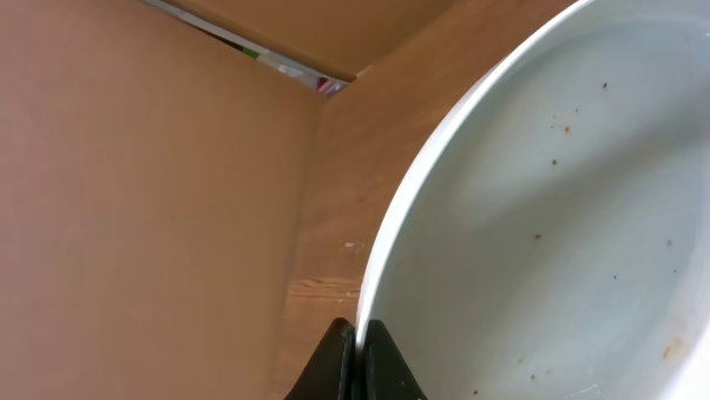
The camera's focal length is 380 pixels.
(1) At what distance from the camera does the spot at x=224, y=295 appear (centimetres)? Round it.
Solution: approximately 66 cm
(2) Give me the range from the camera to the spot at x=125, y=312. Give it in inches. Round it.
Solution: approximately 23 in
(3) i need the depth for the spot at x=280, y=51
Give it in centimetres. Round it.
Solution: approximately 75 cm
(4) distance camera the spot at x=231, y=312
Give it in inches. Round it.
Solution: approximately 26 in
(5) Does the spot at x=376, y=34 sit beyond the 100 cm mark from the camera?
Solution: no
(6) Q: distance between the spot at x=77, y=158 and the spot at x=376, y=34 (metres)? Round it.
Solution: approximately 0.51 m
